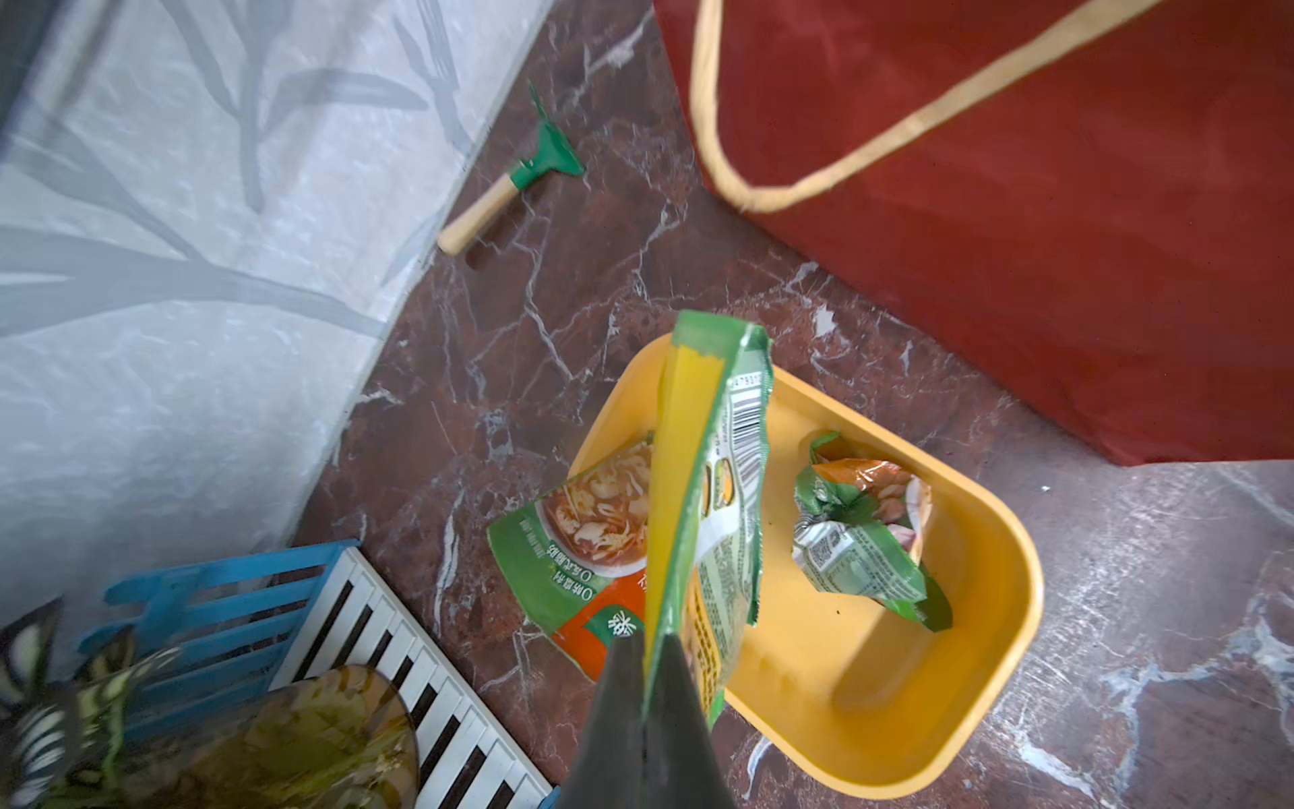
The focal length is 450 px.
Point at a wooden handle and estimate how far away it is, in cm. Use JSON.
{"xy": [460, 231], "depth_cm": 41.7}
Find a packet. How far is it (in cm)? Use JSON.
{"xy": [865, 501], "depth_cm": 24.6}
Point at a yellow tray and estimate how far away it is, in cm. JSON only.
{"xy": [869, 695], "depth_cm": 27.7}
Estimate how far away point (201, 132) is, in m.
0.319
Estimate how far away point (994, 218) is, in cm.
15.5
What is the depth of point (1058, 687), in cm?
25.3
